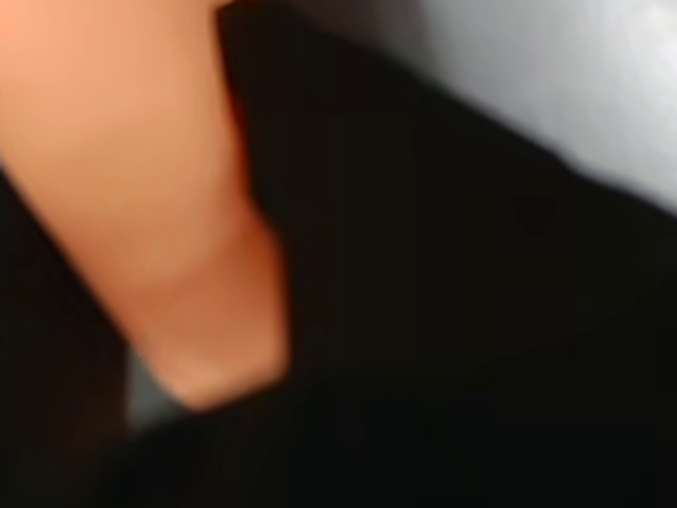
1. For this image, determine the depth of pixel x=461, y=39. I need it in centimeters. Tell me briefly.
Relative to the camera, pixel x=461, y=39 sits at a depth of 14.4 cm.
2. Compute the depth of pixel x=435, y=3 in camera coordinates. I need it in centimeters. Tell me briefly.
From where the picture was taken, pixel x=435, y=3 is about 14.0 cm away.
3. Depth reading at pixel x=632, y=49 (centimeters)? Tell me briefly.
From the lens, pixel x=632, y=49 is about 14.7 cm away.
